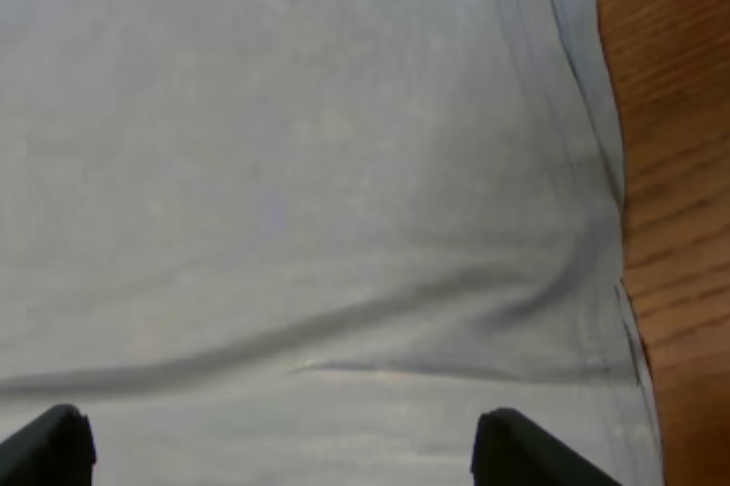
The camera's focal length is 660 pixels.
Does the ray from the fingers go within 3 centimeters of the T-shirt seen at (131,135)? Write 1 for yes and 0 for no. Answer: 0
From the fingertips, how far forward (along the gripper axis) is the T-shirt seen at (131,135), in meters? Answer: 0.19 meters.
